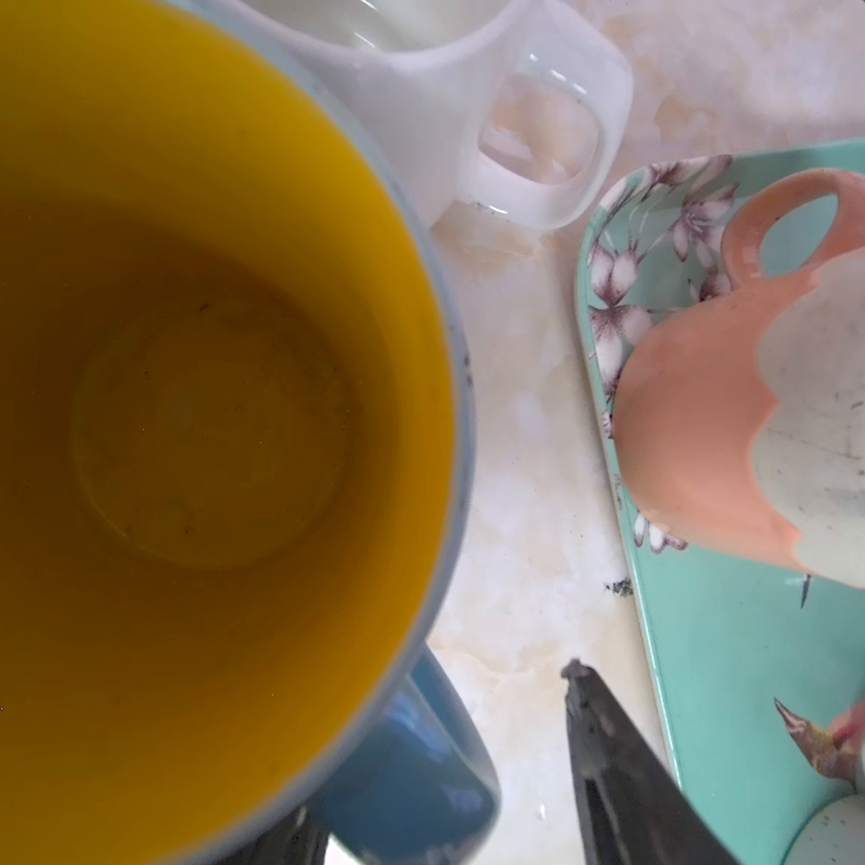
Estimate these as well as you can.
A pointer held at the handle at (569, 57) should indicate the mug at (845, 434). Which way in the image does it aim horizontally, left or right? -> right
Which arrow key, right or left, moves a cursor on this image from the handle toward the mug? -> right
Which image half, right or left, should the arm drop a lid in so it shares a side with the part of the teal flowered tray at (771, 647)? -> right
